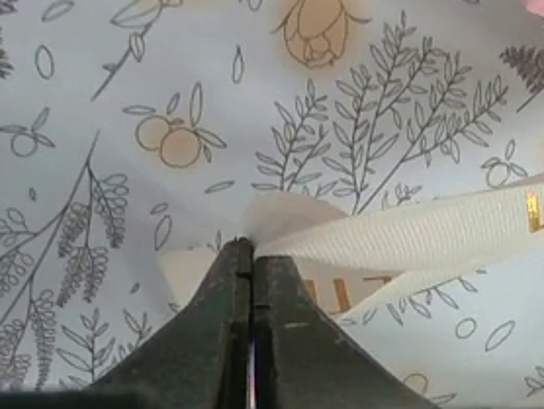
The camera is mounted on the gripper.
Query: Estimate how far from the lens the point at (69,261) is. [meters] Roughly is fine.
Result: 0.19 meters
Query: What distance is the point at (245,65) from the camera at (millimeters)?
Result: 184 millimeters
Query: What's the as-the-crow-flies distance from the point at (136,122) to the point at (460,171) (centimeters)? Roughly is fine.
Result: 9 centimeters
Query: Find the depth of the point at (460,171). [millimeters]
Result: 205 millimeters
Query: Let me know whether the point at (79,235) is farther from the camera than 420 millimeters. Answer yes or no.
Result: no
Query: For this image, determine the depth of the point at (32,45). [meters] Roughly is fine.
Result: 0.17 meters
